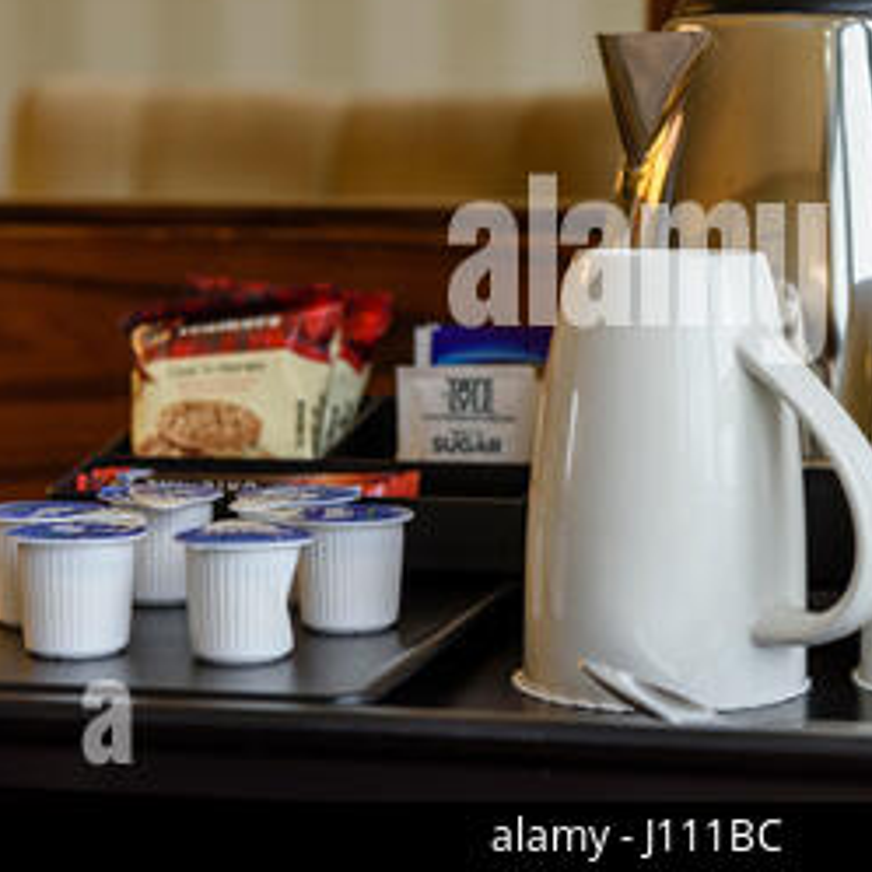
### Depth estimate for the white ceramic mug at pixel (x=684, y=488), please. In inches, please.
Around 30.1 inches.

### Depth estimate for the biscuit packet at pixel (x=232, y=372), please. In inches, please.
Around 39.5 inches.

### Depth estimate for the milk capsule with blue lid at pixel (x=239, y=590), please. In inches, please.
Around 31.8 inches.

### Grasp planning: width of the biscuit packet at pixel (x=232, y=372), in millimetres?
Approximately 73 millimetres.

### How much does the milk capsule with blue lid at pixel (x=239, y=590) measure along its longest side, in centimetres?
Somewhere around 3.9 centimetres.

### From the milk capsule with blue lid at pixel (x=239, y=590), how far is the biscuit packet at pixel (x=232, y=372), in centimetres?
My estimate is 20.7 centimetres.

